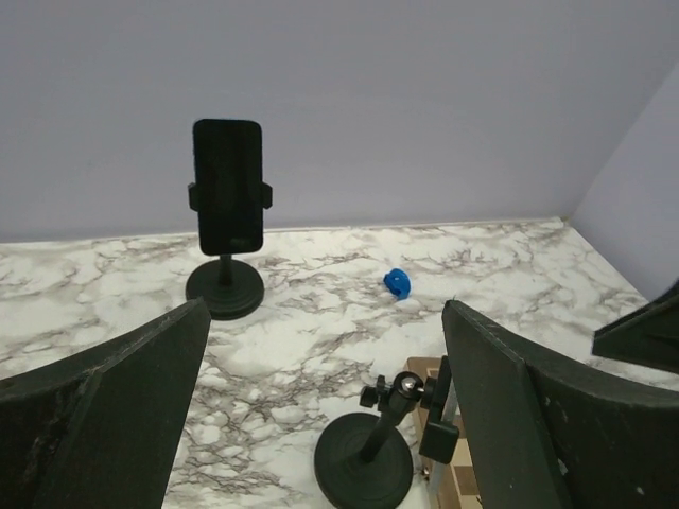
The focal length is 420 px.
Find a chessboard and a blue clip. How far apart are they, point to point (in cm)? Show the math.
Chessboard: at (458, 492), depth ~ 44.0 cm
Blue clip: at (397, 281), depth ~ 66.9 cm
Offset in the image plane ~ 21.7 cm
Depth offset = 66.9 - 44.0 = 22.9 cm
Straight-line distance = sqrt(offset in the image plane**2 + depth offset**2) = sqrt(21.7**2 + 22.9**2) = 31.5 cm
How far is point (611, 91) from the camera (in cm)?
75.9
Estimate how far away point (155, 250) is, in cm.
65.2
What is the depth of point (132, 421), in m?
0.10
